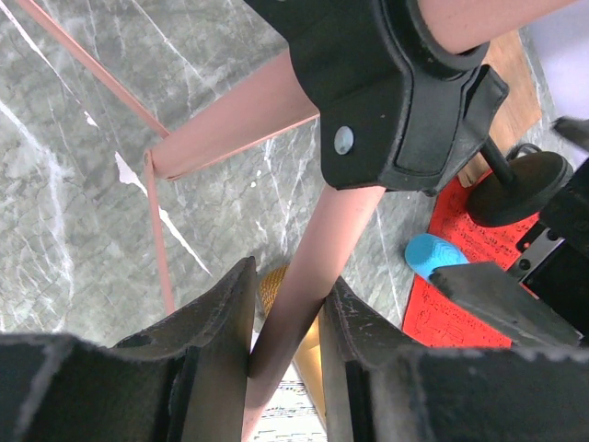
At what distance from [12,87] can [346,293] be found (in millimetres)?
229

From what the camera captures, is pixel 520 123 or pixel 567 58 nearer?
pixel 520 123

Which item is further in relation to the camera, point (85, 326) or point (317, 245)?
point (85, 326)

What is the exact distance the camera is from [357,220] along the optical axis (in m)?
0.091

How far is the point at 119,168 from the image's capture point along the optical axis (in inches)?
10.04

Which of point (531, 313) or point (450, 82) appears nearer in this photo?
point (450, 82)

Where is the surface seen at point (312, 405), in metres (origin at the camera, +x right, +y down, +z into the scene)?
(0.015, 0.154, 0.329)

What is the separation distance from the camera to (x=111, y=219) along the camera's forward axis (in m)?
0.251

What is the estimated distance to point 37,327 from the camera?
22.7 centimetres

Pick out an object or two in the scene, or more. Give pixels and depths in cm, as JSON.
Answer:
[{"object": "black hub", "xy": [396, 101], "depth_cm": 7.0}, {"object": "pink tripod leg", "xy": [329, 235], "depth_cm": 9.4}]

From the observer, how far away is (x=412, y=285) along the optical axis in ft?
1.326

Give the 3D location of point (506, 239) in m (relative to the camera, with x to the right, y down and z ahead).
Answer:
(0.270, 0.024, 0.495)

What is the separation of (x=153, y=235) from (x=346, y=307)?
0.197 metres

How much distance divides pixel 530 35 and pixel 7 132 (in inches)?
26.48

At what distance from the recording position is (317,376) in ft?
0.998

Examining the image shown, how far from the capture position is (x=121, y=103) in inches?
10.15

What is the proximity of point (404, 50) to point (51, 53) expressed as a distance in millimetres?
244

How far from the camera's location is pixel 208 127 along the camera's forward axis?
0.150 m
